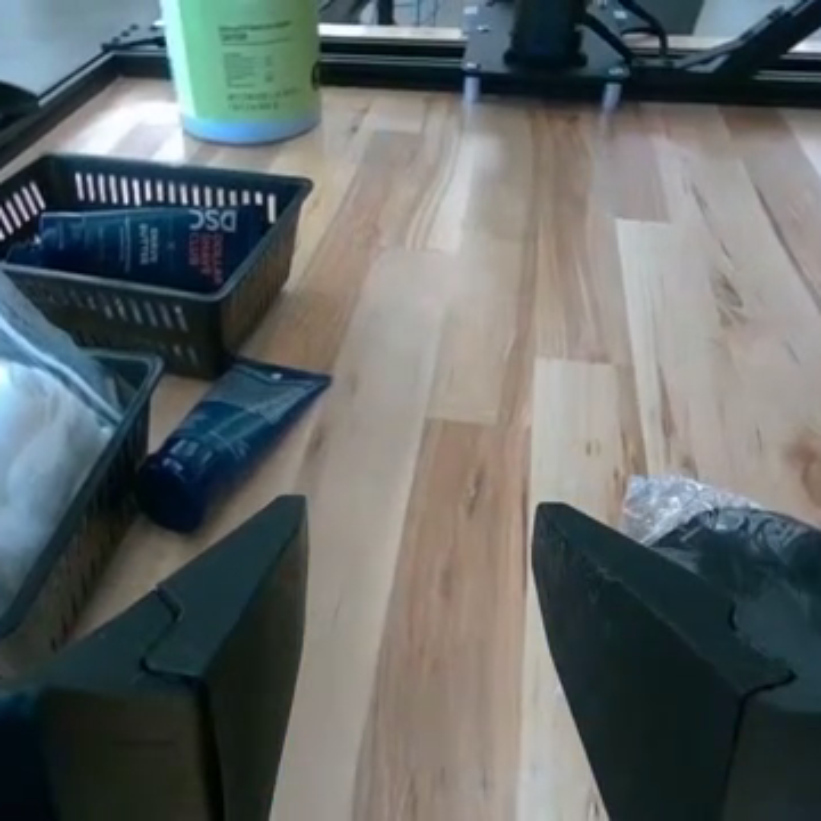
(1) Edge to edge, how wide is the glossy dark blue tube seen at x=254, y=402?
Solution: Something like 3.3 cm.
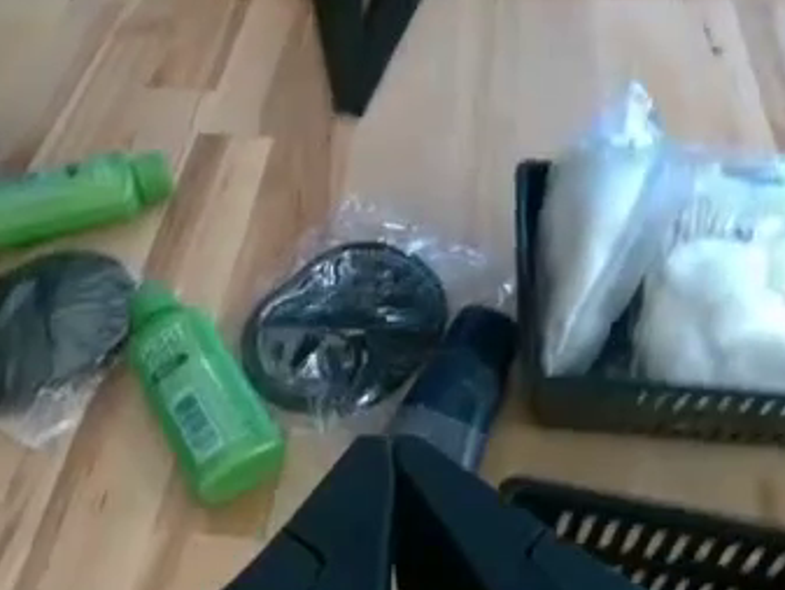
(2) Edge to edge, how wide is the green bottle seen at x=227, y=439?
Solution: Something like 3.7 cm.
